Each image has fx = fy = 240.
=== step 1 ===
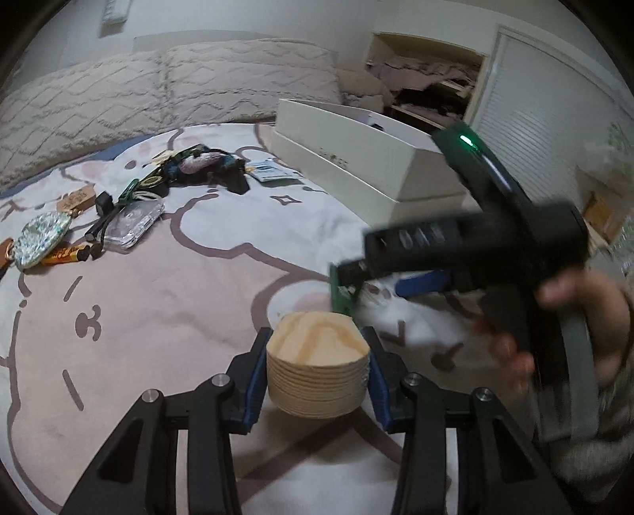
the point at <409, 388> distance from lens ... 71 mm
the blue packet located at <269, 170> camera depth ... 338 mm
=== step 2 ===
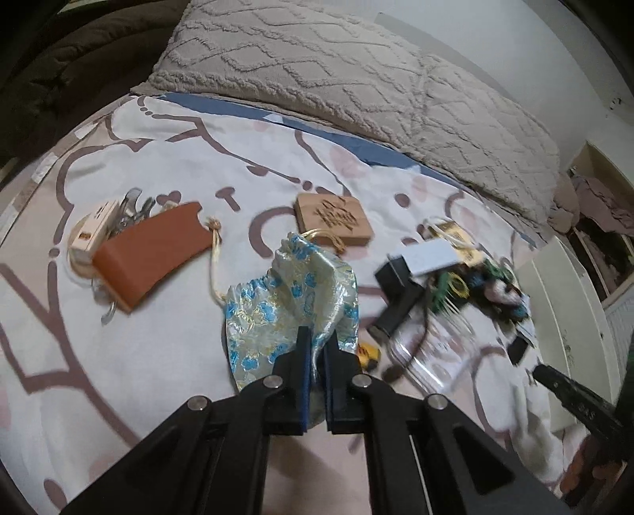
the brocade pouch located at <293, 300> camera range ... 131 mm
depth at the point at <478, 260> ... 247 mm
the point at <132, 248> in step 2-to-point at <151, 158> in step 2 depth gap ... 80 mm
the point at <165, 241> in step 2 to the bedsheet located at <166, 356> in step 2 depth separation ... 26 mm
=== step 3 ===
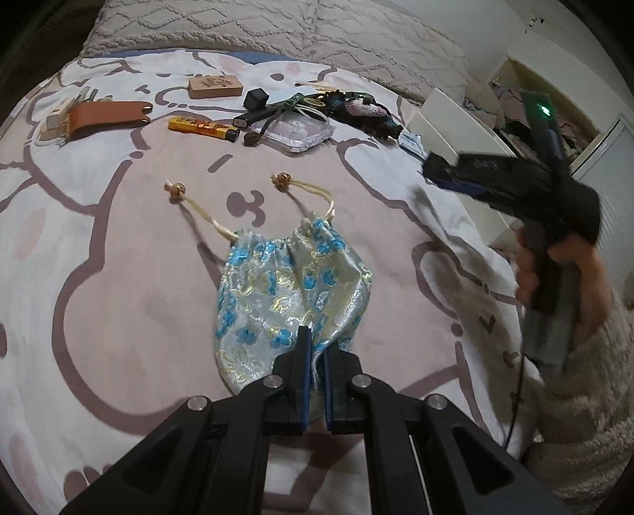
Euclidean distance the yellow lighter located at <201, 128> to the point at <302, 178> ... 118 mm
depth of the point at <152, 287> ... 113 mm
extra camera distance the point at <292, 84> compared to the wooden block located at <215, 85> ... 84 mm
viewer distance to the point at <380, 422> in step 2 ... 56 mm
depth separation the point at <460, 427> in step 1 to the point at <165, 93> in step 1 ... 415 mm
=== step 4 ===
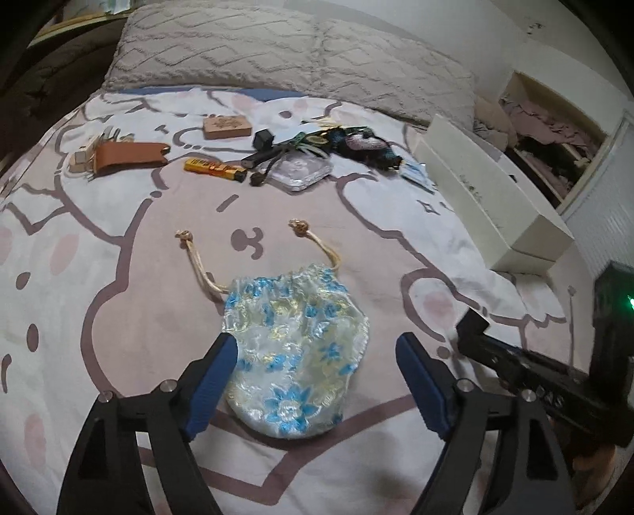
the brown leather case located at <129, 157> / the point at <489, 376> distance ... 463 mm
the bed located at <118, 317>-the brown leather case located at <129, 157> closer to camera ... The bed
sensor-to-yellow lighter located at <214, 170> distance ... 243 mm
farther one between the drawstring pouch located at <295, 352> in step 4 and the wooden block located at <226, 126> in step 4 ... The wooden block
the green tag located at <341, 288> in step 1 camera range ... 177 mm
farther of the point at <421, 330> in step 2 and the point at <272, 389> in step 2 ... The point at <421, 330> in step 2
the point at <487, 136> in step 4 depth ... 861 mm
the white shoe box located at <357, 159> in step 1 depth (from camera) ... 283 mm
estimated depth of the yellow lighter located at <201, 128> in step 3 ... 191 mm
